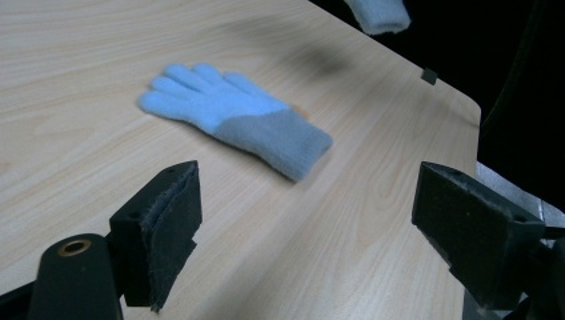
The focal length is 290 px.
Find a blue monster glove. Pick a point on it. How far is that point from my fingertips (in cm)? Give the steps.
Where the fingertips would meet: pixel (307, 179), depth ≈ 11.4 cm
Blue monster glove: pixel (211, 99), depth ≈ 20.8 cm
Ahead = object depth - fingertip depth = 20.8 - 11.4 = 9.4 cm
Right of the fingertips ≈ -6.1 cm
Down from the fingertips ≈ -5.1 cm
Total distance = √(ahead² + right² + down²) = √(9.4² + (-6.1)² + (-5.1)²) = 12.3 cm
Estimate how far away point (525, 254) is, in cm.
6.4
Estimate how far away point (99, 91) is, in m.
0.191
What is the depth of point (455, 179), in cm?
8.0
